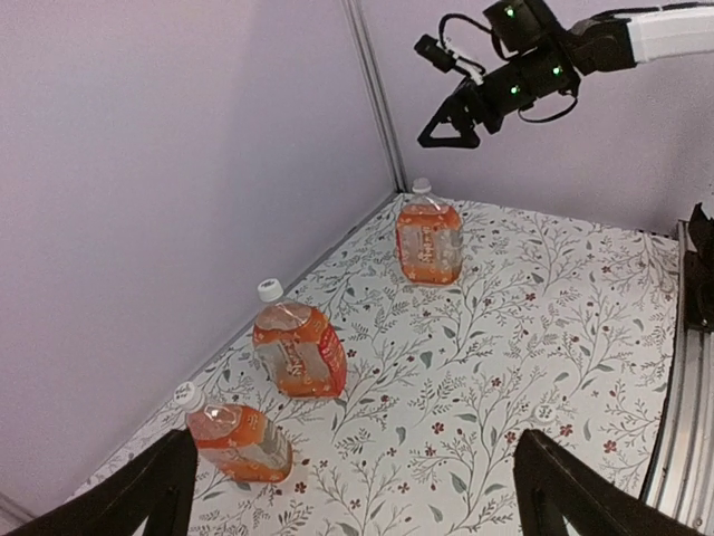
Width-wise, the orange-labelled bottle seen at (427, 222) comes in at 11.2 cm.
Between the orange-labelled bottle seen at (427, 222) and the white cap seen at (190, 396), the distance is 44.7 cm.
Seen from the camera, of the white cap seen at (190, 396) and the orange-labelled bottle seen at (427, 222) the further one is the orange-labelled bottle.
